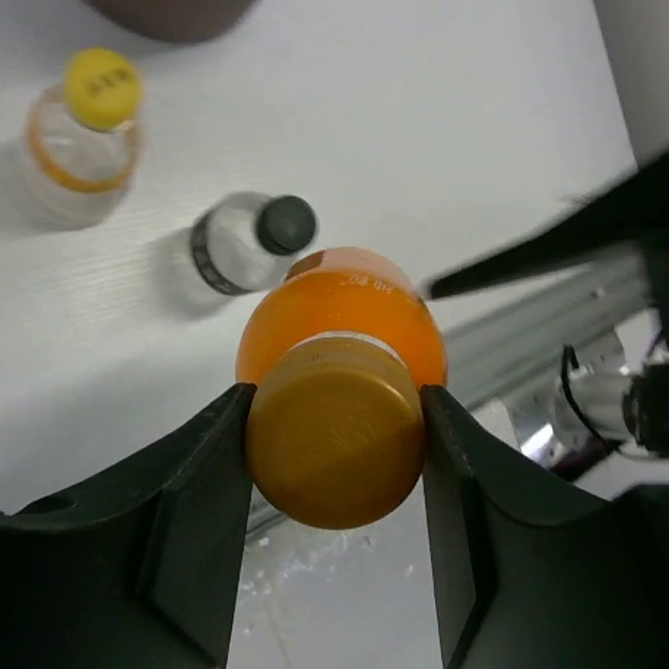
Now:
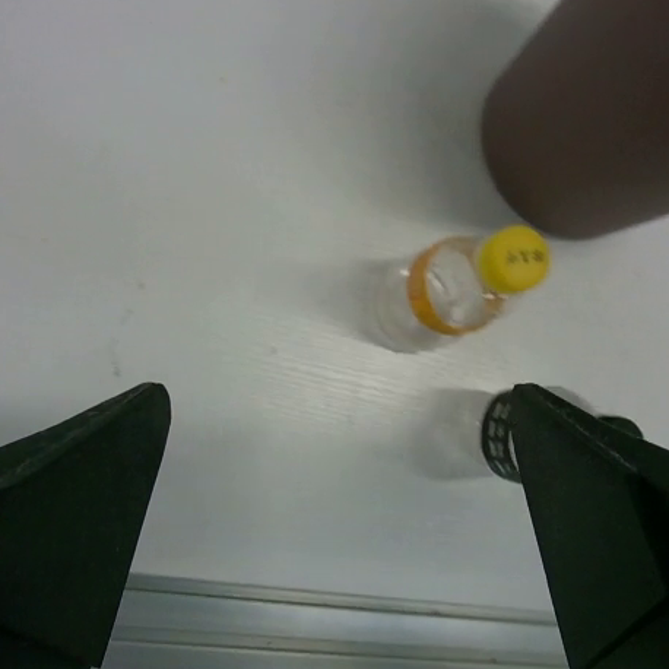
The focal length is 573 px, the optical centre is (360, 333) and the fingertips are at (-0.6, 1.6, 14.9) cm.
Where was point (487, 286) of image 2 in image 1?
[93, 126]
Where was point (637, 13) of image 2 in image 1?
out of view
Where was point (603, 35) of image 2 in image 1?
out of view
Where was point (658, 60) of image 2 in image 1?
out of view
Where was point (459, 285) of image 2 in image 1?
[74, 137]
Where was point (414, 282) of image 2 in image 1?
[36, 153]
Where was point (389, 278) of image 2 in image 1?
[23, 158]
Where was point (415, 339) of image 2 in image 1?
[89, 209]
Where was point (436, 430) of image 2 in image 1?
[165, 283]
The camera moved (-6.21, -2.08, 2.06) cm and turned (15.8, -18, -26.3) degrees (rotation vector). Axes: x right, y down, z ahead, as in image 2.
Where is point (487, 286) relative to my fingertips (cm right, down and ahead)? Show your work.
Same point in image 1: (93, 126)
Lens distortion: small
Without the rotation = (93, 126) rotated by (-15.8, 18, 26.3) degrees = (364, 251)
Parallax in x = 364 - 487 = -123 px
Pixels from centre = 364 - 360 = 4 px
Depth = (focal length * move right - pixels from centre * move ahead) / parallax = (573 * (-6.21) - 4 * 2.06) / (-123) = (-3558.33 - 8.24) / (-123) = -3566.57 / (-123) = 29.0 cm
Right of the camera = (x - centre x) * depth / focal length = (487 - 360) * 29.0 / 573 = 6.4 cm
Down from the camera = (y - centre y) * depth / focal length = (286 - 333) * 29.0 / 573 = -2.4 cm
From the fingertips = (right, down, depth) - fingertips = (6.4, -2.4, 29.0) - (-0.6, 1.6, 14.9) = (7.0, -4.0, 14.1) cm
If I closed now, would that point be between the fingertips? no
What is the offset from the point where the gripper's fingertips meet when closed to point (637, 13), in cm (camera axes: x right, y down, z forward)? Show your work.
Same point in image 1: out of view, so can't triangulate
Estimated depth ≈ 27.4 cm
Right of the camera ≈ 13.5 cm
Down from the camera ≈ -15.5 cm
From the fingertips = (right, down, depth) - fingertips = (13.5, -15.5, 27.4) - (-0.6, 1.6, 14.9) = (14.1, -17.1, 12.5) cm
If I closed now, would that point be between the fingertips? no
